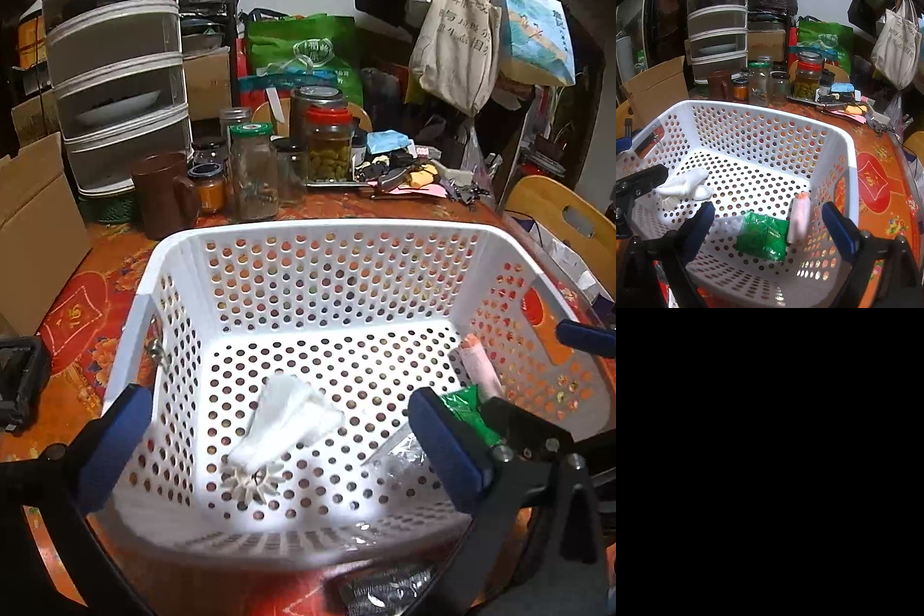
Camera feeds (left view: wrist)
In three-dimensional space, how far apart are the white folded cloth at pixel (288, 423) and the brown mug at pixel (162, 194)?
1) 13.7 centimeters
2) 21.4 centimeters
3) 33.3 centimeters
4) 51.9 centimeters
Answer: 3
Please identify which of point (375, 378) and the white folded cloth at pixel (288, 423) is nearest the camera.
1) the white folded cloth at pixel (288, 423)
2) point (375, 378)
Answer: 1
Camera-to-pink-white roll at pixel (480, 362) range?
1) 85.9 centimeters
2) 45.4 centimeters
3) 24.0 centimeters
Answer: 3
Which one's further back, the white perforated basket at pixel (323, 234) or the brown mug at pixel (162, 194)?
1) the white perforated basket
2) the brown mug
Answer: 2
